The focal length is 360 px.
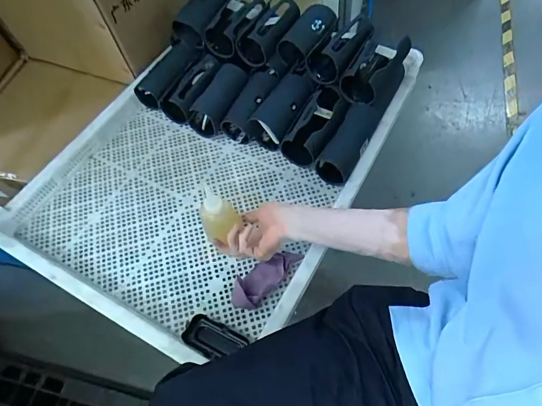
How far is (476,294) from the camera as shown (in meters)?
0.348

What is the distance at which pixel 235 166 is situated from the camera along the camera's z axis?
2.538 ft

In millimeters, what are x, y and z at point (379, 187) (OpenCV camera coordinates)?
(395, -55, 1291)

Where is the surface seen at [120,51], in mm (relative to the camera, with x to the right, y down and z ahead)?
(-349, -352, 868)

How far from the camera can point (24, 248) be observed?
0.684m

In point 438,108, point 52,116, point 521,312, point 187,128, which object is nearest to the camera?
point 521,312

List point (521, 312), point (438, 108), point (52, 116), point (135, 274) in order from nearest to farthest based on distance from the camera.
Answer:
point (521, 312)
point (135, 274)
point (52, 116)
point (438, 108)

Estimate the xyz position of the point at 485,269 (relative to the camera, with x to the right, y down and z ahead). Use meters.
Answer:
(0.207, 0.064, 0.337)

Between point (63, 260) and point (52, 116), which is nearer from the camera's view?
point (63, 260)

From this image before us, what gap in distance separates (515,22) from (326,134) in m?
1.521

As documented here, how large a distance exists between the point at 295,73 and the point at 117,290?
0.568m

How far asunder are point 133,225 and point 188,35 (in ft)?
1.530

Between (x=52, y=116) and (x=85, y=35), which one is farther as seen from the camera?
(x=52, y=116)

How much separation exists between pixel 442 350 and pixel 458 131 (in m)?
1.167

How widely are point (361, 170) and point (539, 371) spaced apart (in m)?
0.494

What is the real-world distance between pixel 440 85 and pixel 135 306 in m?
1.448

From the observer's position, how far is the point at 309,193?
725 mm

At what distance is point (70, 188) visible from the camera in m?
0.792

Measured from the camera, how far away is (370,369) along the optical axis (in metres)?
0.479

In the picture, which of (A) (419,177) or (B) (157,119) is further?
(A) (419,177)

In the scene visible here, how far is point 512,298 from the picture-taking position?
0.295m

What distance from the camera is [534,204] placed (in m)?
0.278

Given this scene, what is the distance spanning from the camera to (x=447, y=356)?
1.183 feet
